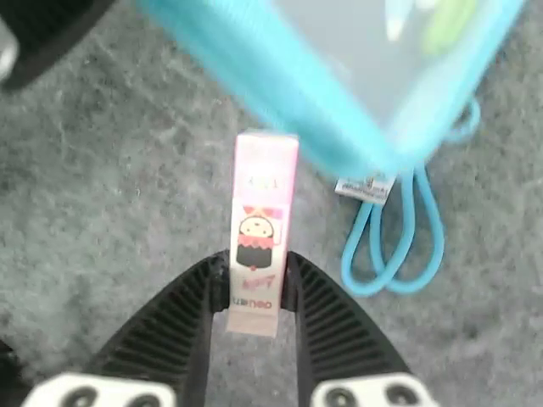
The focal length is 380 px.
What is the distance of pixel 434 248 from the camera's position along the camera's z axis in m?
0.220

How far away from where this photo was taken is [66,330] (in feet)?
0.719

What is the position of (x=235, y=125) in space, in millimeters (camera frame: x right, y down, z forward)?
(-23, -40, 196)

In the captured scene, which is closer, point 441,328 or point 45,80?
point 45,80

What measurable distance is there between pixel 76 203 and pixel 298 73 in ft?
0.451

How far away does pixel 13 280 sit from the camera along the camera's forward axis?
8.30 inches

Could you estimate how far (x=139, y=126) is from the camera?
0.194 meters

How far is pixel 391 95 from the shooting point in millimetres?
191

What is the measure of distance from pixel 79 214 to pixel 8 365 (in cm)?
10.0

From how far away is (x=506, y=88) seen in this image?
7.99 inches

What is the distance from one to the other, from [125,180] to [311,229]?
103 mm

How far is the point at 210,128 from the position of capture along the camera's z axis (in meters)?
0.196

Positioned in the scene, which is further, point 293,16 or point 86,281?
point 86,281

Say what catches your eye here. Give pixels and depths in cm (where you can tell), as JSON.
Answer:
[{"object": "white label", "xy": [365, 184]}, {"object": "pouch", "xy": [356, 75], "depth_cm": 18.8}]

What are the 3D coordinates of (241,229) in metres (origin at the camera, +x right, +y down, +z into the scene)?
(-0.012, 0.008, 0.118)

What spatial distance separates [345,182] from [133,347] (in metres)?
0.143

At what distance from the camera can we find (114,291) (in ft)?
0.704

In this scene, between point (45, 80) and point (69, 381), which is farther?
point (45, 80)
